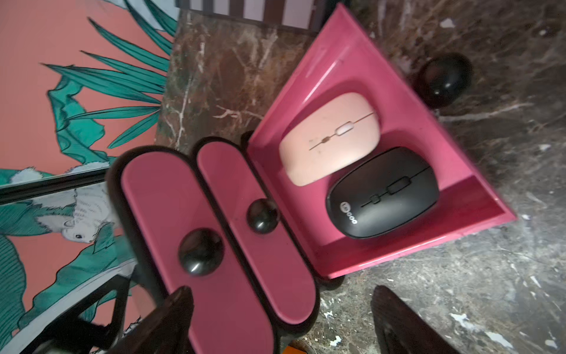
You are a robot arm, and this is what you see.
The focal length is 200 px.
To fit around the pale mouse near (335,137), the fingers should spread 0.056 meters.
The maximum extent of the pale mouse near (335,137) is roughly 0.107 meters.
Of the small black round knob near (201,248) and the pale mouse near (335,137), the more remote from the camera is the pale mouse.
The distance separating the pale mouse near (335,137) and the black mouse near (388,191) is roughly 0.062 meters.
